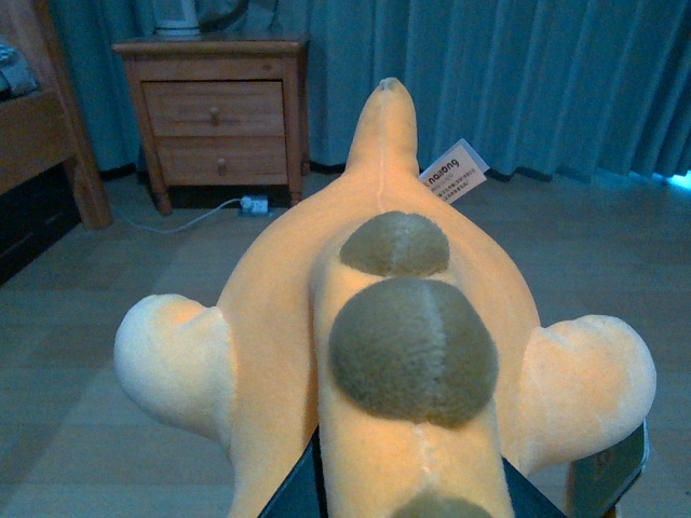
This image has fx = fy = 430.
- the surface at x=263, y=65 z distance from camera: 1199 mm
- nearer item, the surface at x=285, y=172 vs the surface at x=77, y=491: the surface at x=77, y=491
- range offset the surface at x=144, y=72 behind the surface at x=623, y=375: 1060 mm
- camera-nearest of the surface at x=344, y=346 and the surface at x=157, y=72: the surface at x=344, y=346
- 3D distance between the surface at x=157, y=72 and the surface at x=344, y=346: 1363 mm
